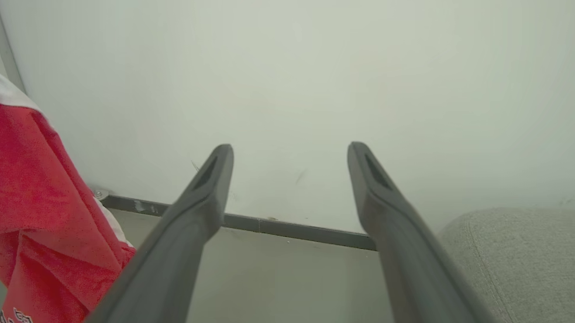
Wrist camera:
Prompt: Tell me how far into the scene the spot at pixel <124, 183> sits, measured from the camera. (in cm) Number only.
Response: 87

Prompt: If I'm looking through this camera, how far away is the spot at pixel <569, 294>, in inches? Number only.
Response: 11

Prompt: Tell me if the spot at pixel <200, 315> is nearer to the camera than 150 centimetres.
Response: Yes

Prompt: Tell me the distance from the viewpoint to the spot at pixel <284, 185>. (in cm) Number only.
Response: 76

